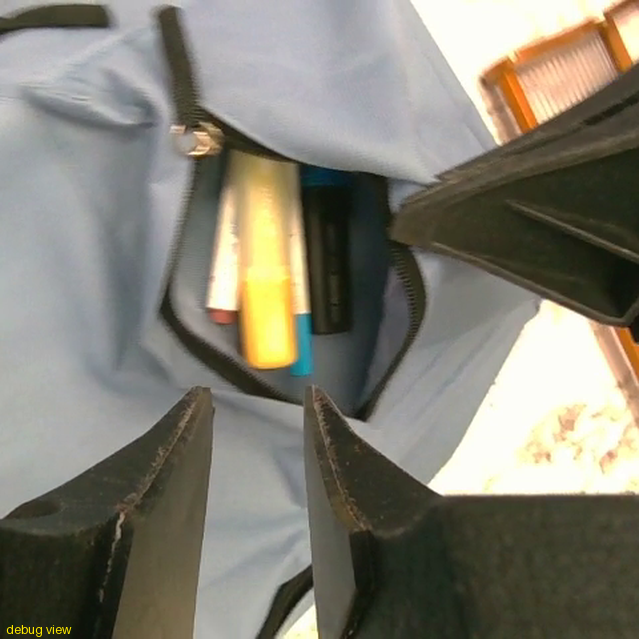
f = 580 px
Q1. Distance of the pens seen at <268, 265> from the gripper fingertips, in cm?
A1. 11.7 cm

